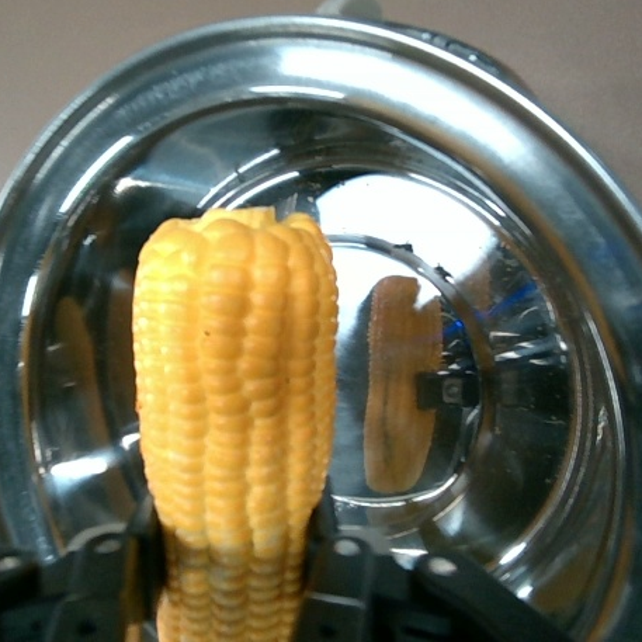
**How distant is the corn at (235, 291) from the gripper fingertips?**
about 8.4 centimeters

